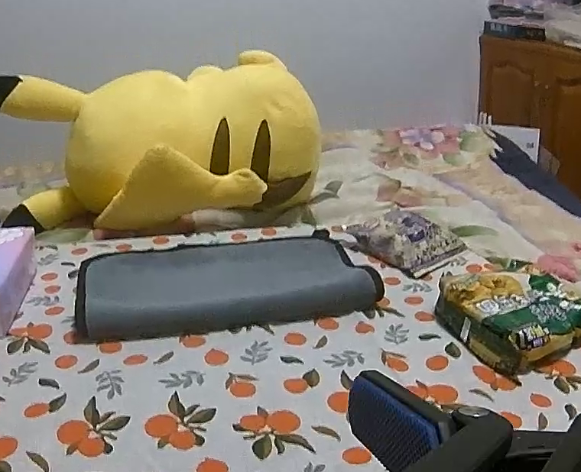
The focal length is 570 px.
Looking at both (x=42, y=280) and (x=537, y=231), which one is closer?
(x=42, y=280)

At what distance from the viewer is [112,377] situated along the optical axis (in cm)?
44.4

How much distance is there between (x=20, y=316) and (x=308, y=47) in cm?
160.2

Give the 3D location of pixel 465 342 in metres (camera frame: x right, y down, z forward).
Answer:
(0.169, 0.098, 0.518)

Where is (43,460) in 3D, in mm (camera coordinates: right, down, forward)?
(-164, 157, 343)

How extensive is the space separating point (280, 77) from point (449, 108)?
57.69 inches

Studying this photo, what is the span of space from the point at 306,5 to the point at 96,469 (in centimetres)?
178.9

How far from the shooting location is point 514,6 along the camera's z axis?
1866 mm

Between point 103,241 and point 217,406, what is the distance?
1.242 ft

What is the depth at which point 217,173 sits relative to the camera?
82.1 centimetres

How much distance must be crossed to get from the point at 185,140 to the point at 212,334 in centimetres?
36.3

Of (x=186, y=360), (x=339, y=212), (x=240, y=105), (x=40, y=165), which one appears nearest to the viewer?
(x=186, y=360)

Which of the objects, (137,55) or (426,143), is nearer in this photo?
(426,143)

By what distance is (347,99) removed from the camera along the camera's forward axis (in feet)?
6.608

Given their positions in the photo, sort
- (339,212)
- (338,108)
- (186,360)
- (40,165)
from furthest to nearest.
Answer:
(338,108) → (40,165) → (339,212) → (186,360)

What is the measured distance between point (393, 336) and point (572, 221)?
54.8cm

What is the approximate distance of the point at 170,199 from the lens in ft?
2.443

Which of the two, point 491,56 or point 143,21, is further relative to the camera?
point 491,56

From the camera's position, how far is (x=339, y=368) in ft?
1.570

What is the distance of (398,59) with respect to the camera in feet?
6.602

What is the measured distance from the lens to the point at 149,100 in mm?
785

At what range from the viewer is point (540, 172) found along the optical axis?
1.135 metres

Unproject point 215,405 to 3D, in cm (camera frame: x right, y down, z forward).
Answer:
(-5.5, 13.0, 42.2)
